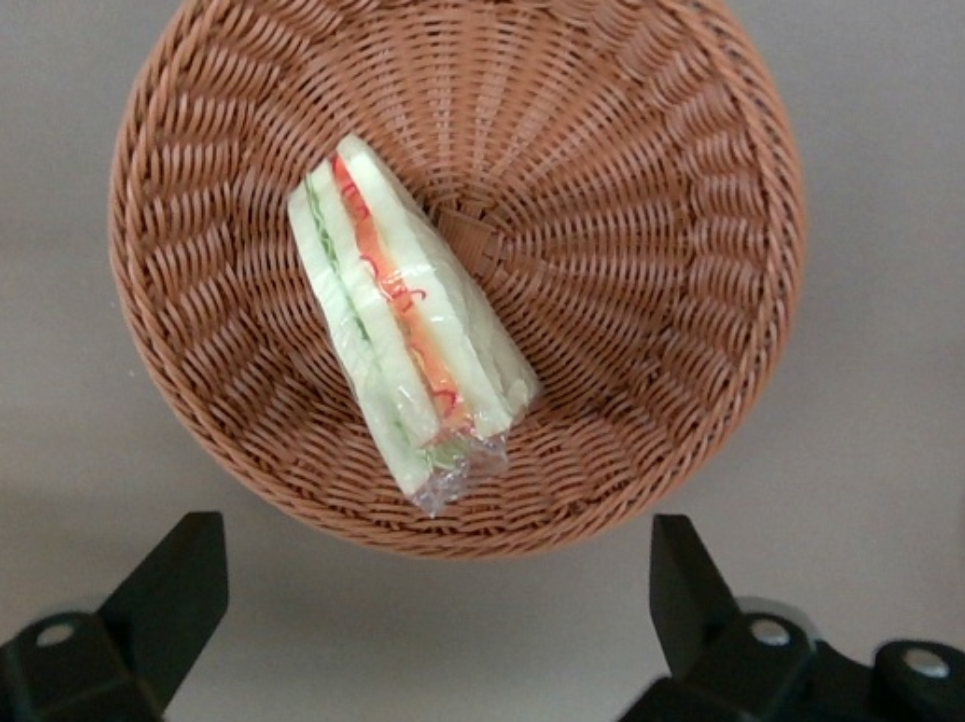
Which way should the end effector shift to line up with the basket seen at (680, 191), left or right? I'm going with right.
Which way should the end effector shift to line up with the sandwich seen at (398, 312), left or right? I'm going with left.
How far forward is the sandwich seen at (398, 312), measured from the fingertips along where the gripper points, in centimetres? 11.5 centimetres from the fingertips.
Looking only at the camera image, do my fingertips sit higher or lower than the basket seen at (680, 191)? In the camera image, the fingertips appear lower than the basket seen at (680, 191).
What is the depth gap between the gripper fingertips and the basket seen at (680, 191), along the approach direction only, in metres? Around 0.187 metres forward.
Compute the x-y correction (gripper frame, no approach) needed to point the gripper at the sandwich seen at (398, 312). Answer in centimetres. It's 2.5 centimetres left and 2.7 centimetres up.
